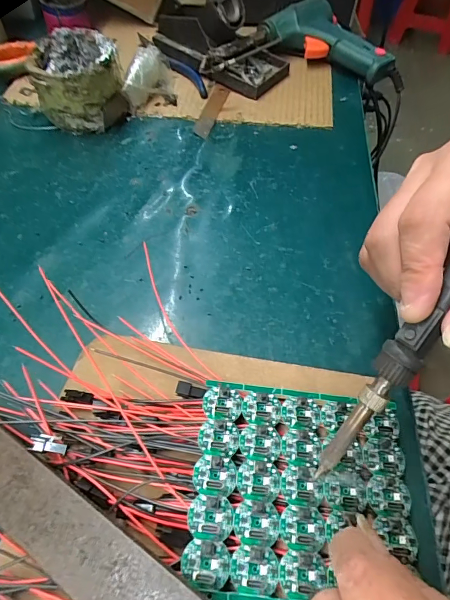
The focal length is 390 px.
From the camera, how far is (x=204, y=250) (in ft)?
1.025

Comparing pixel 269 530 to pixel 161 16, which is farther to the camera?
pixel 161 16

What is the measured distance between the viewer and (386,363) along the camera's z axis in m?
0.179

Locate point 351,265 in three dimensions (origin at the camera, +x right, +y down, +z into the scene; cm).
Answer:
(9.6, -2.6, 29.8)

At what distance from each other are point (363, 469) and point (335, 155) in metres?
0.288

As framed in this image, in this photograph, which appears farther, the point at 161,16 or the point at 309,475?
the point at 161,16

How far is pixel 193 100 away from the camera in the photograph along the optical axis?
434 mm

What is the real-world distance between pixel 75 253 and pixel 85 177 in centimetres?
9.7

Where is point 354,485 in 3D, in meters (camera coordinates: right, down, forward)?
(0.065, 0.094, 0.199)

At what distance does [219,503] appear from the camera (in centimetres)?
19.0

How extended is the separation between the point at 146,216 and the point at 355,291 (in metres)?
0.181

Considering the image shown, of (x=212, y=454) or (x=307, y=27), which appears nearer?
(x=212, y=454)

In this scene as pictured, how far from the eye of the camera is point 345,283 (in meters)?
0.289

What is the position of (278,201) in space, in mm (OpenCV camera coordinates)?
(47, -87, 346)

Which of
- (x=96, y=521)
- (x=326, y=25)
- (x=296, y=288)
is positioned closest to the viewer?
(x=96, y=521)

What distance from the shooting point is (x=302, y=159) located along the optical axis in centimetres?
37.6

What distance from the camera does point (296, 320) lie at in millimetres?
273

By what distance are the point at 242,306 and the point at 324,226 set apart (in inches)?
4.12

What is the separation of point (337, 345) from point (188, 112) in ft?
0.996

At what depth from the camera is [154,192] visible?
0.352m

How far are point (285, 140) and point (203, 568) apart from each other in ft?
1.186

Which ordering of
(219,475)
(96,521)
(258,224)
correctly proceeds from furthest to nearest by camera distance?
(258,224)
(219,475)
(96,521)

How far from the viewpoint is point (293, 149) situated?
383mm
